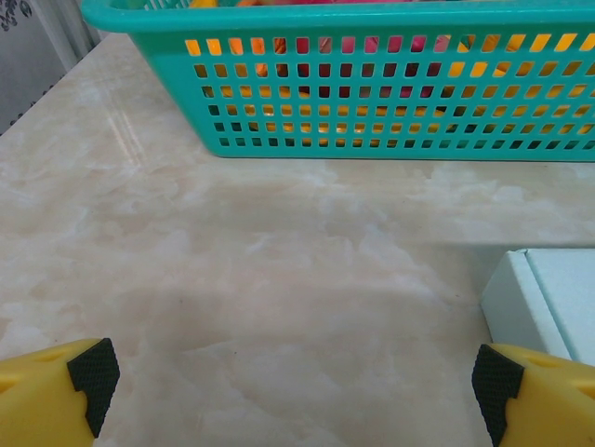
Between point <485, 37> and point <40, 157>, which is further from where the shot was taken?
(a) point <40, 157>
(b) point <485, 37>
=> a
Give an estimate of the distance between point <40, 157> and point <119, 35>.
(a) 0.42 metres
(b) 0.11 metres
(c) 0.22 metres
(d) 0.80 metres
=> c
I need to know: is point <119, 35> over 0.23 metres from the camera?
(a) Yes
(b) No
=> a
